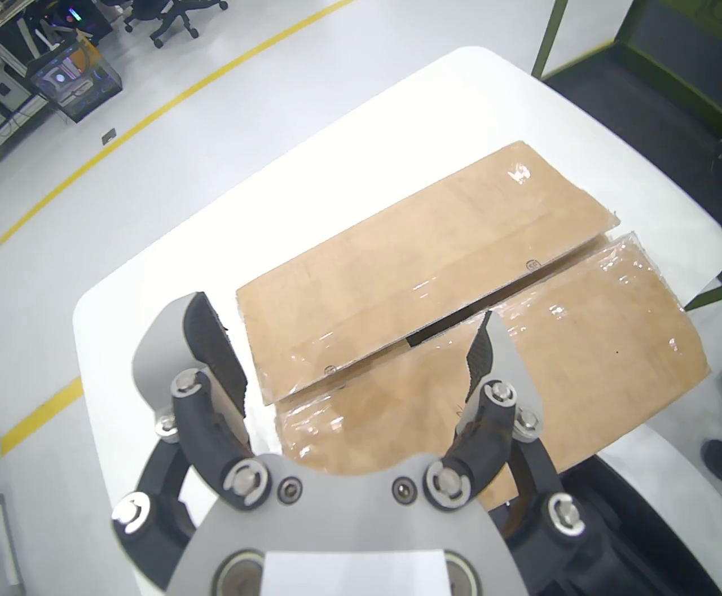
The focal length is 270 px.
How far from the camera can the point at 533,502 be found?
0.066 m

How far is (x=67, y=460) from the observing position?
107.8 centimetres

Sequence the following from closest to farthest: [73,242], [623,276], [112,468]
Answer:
[623,276], [112,468], [73,242]

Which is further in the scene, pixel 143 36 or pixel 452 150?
pixel 143 36

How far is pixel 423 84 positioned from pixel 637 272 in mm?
514

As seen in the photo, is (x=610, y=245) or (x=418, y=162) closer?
(x=610, y=245)

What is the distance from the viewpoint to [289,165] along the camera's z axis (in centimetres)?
50.5

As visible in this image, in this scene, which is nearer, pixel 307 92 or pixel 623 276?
pixel 623 276

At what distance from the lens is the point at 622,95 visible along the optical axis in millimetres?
628

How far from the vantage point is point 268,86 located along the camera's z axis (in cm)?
156.6

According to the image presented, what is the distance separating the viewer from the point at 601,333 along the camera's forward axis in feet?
0.598

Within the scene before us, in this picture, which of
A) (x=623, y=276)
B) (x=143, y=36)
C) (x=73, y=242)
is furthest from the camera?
(x=143, y=36)

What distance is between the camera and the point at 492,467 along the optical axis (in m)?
0.065

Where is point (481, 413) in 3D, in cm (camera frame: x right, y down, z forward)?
(3.8, 3.3, 7.6)

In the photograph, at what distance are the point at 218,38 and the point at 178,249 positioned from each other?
7.855 feet

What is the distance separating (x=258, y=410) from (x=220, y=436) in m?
0.351

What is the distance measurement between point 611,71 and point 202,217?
1.127 metres

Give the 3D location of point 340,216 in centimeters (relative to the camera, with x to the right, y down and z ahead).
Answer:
(-1.7, -14.2, 45.4)

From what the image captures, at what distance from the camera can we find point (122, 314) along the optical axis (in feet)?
1.566

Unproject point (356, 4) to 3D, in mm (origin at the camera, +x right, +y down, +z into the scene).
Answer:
(33, -2008, 1687)

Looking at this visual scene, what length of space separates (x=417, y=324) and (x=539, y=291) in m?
0.094

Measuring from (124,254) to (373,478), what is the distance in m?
1.790

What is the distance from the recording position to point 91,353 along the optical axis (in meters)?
0.465
